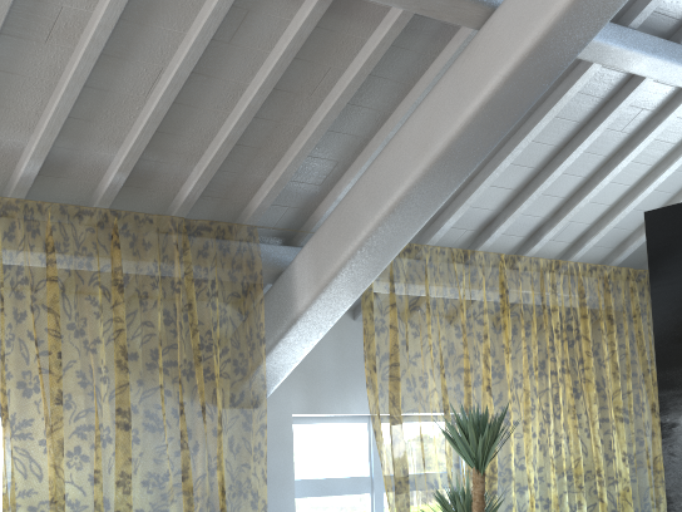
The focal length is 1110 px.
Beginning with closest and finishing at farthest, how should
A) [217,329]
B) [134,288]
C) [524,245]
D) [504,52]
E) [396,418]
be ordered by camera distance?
[504,52]
[524,245]
[217,329]
[134,288]
[396,418]

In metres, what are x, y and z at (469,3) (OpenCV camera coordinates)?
(0.56, -1.10, 4.88)

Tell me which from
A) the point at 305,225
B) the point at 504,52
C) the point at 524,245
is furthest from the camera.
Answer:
the point at 524,245

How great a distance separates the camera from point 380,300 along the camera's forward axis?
12.7m

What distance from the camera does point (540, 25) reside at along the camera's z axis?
15.4ft

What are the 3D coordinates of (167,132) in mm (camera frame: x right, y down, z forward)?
(-830, -590, 5397)

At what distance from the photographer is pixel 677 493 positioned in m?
5.81

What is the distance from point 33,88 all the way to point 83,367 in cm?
608

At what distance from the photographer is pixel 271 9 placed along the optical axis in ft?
16.2

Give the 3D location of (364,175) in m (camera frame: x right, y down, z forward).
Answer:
(0.12, -0.41, 5.63)

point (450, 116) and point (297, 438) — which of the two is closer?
point (450, 116)

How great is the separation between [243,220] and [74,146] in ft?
3.67

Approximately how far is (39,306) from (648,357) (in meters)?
8.30

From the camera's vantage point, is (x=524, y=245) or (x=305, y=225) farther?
(x=524, y=245)

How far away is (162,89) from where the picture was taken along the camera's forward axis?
16.6 feet

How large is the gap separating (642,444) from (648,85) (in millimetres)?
9081

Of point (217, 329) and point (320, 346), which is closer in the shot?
point (320, 346)

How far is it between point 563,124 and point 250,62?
2.05 meters

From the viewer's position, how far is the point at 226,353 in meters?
11.3

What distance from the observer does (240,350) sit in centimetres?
1151

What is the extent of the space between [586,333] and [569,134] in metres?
14.6

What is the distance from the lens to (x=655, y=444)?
65.7 ft

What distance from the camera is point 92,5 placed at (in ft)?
15.2
